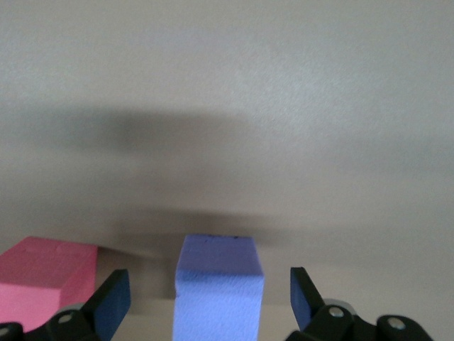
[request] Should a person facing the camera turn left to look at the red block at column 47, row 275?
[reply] no
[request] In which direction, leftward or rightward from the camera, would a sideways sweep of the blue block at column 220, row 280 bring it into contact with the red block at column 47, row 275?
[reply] leftward
